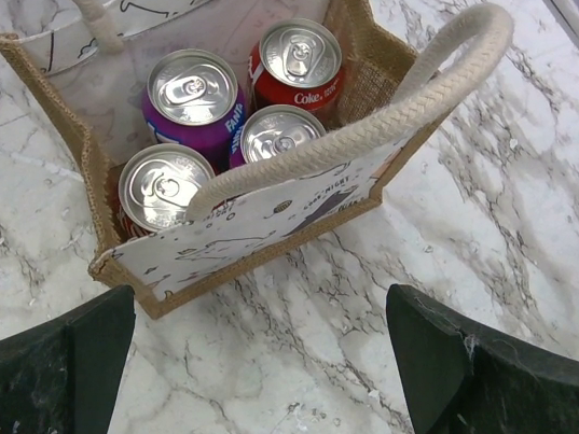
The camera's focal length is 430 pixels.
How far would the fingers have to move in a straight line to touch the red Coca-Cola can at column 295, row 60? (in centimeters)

Approx. 18.1 cm

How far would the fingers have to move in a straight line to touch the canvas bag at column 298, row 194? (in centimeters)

Approx. 8.7 cm

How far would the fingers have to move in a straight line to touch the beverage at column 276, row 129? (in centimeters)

Approx. 13.8 cm

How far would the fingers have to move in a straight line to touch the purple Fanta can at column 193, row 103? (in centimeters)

Approx. 15.1 cm

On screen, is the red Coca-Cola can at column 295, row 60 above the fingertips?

Yes

